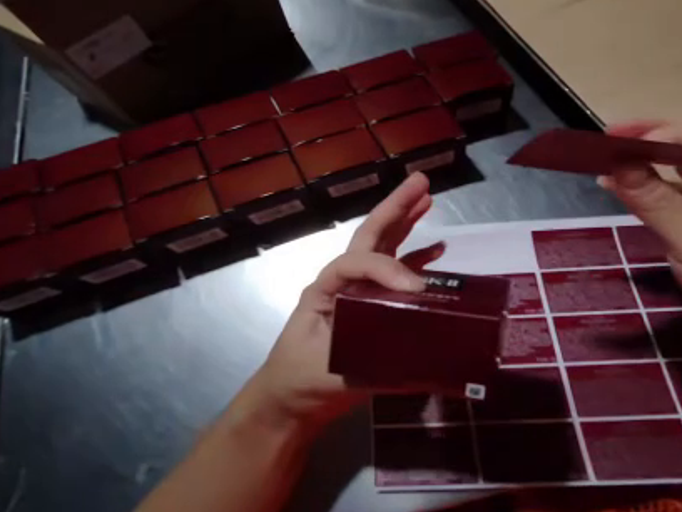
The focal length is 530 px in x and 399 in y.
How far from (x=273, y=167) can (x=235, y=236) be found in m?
0.078

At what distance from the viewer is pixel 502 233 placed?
0.388m

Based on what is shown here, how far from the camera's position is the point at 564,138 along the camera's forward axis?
199 mm

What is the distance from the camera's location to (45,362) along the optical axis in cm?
42.2

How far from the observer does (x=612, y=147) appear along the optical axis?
0.646 ft

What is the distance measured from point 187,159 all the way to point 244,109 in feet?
0.233

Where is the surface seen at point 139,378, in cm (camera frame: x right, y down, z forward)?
(-13.7, 10.7, 40.4)

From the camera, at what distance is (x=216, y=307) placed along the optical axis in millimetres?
411

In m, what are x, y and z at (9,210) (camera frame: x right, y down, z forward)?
(-0.244, -0.046, 0.407)

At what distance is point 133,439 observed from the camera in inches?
15.19

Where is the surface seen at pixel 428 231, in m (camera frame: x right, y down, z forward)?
(0.067, -0.024, 0.401)

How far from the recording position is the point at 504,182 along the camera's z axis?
1.356 ft

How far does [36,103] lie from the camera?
542 millimetres

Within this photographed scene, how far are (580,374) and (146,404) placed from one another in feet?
0.936

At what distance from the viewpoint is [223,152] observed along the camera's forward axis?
39.6 centimetres

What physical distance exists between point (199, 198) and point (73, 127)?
0.249 metres

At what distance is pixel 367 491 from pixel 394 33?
0.520 m

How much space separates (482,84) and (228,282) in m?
0.281
